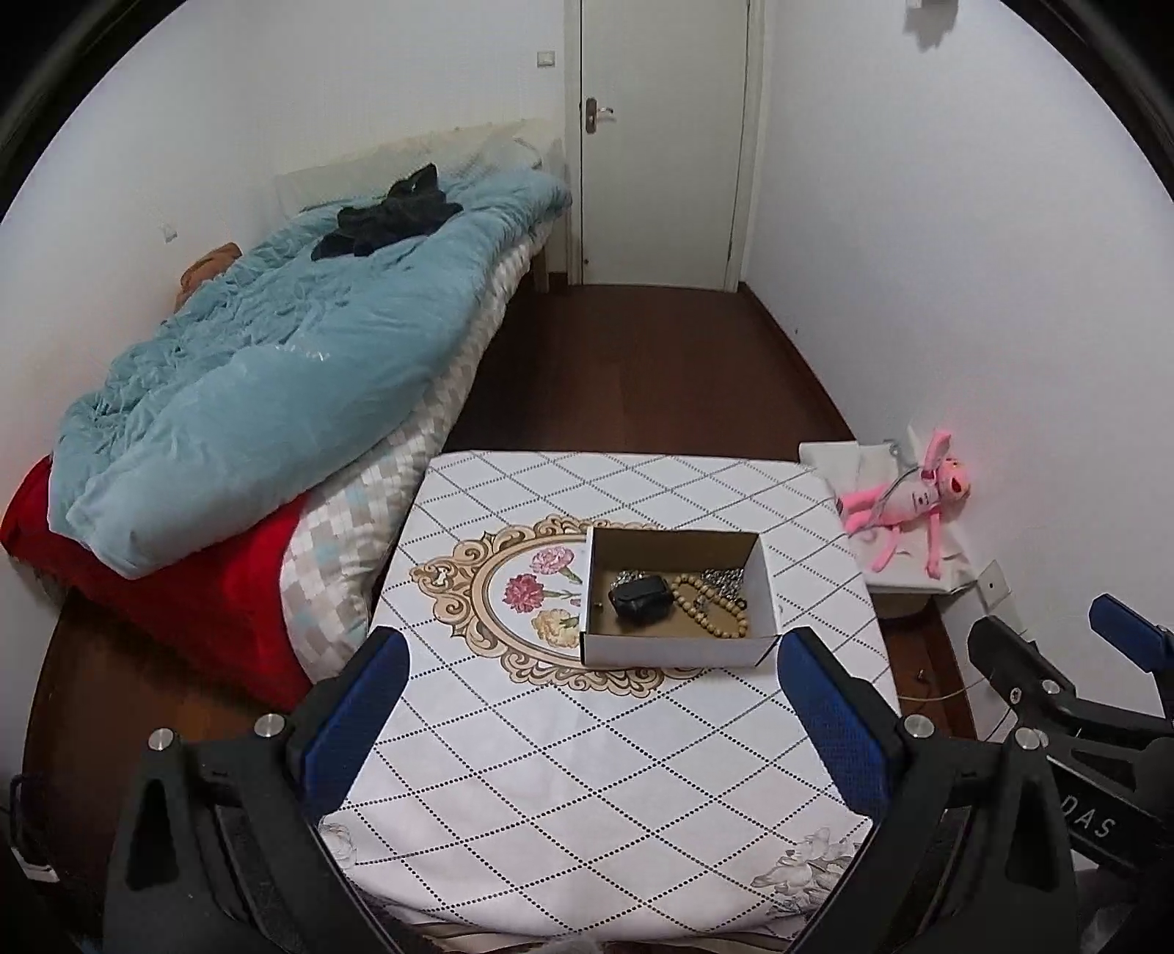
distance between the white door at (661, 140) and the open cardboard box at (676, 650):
2.243 meters
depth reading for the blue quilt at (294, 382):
0.478 meters
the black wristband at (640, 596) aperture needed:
0.058 meters
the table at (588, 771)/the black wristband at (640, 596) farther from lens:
The black wristband
